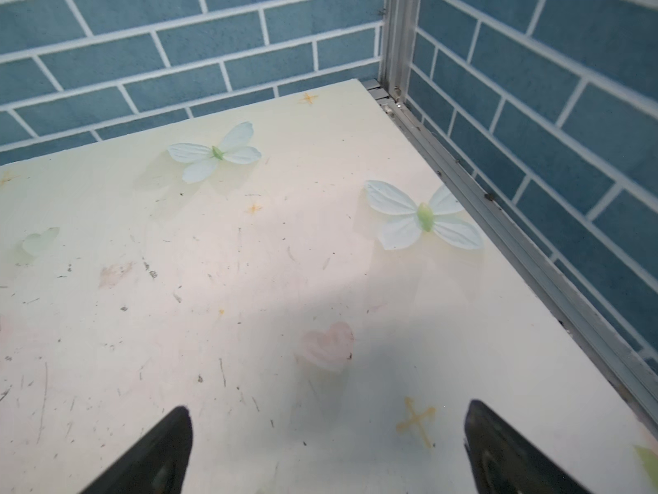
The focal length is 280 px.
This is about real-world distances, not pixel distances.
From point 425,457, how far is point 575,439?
0.085 m

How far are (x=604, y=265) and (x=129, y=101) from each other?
0.537m

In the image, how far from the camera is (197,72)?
1.200ft

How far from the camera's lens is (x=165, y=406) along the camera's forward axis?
0.572 ft

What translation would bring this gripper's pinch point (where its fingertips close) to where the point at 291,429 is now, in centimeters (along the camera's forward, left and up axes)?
(7.1, 2.0, -4.9)

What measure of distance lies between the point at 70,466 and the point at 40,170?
1.094ft

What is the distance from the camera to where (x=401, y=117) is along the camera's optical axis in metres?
0.382

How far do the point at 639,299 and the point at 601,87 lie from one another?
0.492 ft

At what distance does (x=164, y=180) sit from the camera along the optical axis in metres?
0.307

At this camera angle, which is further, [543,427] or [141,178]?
[141,178]

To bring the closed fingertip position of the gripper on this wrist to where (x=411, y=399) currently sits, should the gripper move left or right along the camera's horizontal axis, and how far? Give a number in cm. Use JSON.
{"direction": "right", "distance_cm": 5.4}

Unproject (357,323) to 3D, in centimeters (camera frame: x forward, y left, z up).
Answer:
(20.1, -2.1, -5.3)

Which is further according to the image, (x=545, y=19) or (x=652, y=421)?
(x=545, y=19)

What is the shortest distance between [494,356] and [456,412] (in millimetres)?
45

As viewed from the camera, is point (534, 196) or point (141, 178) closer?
point (534, 196)

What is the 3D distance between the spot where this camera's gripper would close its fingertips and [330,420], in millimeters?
86

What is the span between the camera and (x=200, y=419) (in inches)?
6.65

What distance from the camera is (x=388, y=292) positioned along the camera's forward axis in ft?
0.704

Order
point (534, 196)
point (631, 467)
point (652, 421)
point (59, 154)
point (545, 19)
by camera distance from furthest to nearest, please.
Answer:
1. point (59, 154)
2. point (534, 196)
3. point (545, 19)
4. point (652, 421)
5. point (631, 467)

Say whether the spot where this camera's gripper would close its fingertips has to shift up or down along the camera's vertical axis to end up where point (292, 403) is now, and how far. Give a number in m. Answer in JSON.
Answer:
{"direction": "down", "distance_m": 0.039}

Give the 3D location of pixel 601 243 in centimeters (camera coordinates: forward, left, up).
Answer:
(23.1, -22.1, 0.2)

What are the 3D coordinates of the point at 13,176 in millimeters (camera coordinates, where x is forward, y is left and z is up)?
(327, 377, 78)

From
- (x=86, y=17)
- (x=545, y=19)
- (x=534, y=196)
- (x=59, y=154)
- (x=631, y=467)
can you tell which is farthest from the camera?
(x=59, y=154)

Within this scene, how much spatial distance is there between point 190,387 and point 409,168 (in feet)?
0.875

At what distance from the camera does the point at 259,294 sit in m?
0.219

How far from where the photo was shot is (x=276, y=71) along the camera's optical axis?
396mm

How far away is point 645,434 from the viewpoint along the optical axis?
0.156 m
